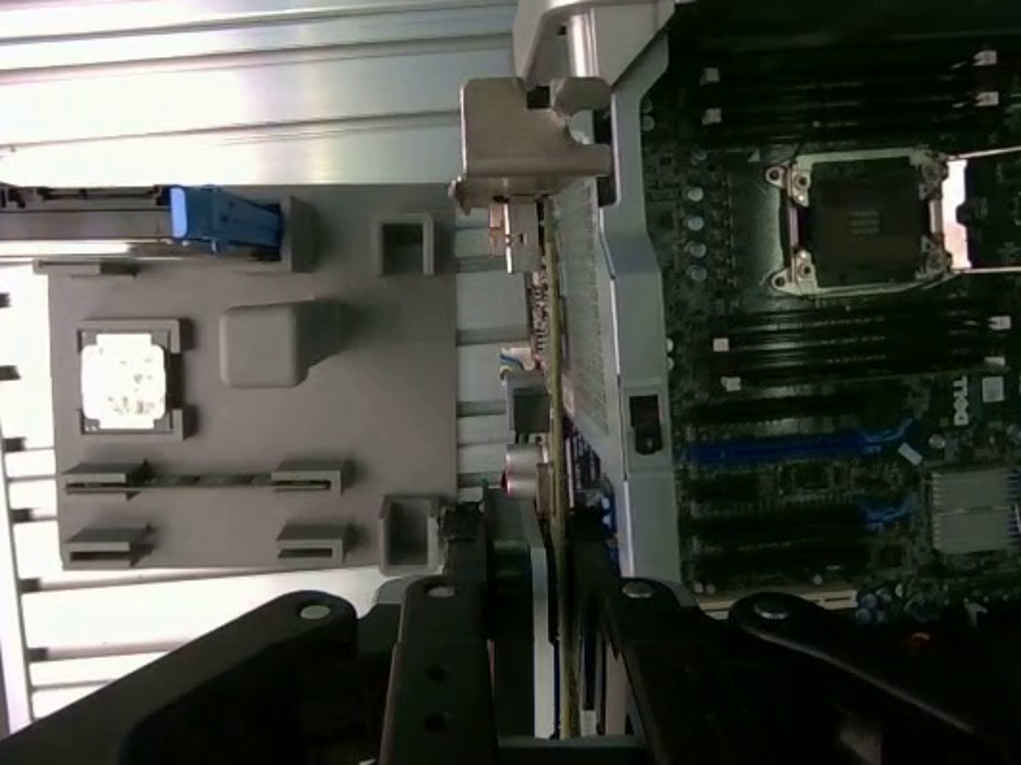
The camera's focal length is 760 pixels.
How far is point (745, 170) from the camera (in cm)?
39.4
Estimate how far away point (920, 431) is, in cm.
40.4
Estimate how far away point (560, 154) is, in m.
0.134
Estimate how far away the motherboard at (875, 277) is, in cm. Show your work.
Physical size: about 30.5 cm
Opposite edges: (870, 48), (884, 620)
Size in the image = sqrt((884 - 870)^2 + (620 - 48)^2) = 572 px
Depth = focal length * physical size / size in the image = 760 * 30.5 / 572 = 40.5 cm
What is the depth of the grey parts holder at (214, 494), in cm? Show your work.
Physical size: about 21.7 cm
Opposite edges: (54, 378), (456, 378)
Size in the image = 456 - 54 = 402 px
Depth = focal length * physical size / size in the image = 760 * 21.7 / 402 = 41.0 cm
